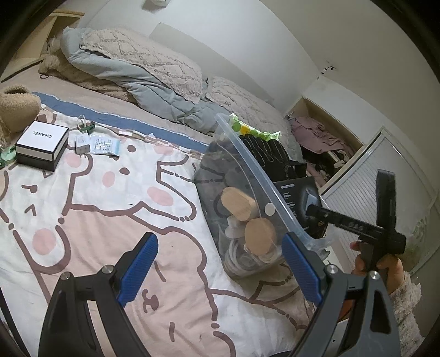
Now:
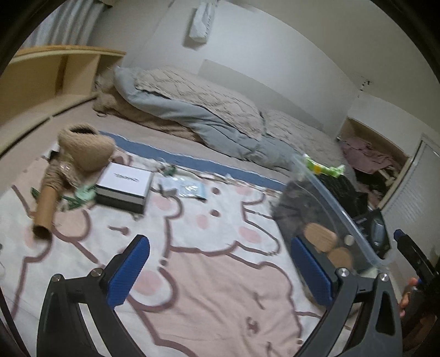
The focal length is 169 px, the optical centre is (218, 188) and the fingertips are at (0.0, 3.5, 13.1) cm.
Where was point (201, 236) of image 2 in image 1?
[102, 194]
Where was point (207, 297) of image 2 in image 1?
[98, 261]
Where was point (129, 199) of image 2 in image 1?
[40, 155]
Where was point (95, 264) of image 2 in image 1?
[6, 223]
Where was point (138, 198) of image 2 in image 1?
[47, 153]
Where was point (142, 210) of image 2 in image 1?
[53, 167]
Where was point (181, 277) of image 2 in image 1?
[75, 236]
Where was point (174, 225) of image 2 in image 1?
[77, 181]
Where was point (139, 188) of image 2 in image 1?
[51, 144]
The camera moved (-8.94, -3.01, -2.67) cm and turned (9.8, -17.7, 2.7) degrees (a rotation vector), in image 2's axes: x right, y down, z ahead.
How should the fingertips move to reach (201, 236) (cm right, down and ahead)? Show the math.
In image 1: (102, 194)
Lens distortion: too large to triangulate
Estimated depth ≈ 33.3 cm
Right of the camera ≈ -3.5 cm
Down from the camera ≈ 9.8 cm
Offset = (right, down, depth) - fingertips = (-3.5, 9.8, 33.3) - (0.0, 3.5, 13.1) = (-3.5, 6.3, 20.2) cm
Between the fingers? no
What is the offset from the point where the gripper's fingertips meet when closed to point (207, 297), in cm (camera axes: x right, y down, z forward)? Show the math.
In image 1: (98, 261)
Lens distortion: too large to triangulate
Estimated depth ≈ 23.1 cm
Right of the camera ≈ -1.8 cm
Down from the camera ≈ 17.6 cm
Offset = (right, down, depth) - fingertips = (-1.8, 17.6, 23.1) - (0.0, 3.5, 13.1) = (-1.8, 14.1, 10.0) cm
Between the fingers? no
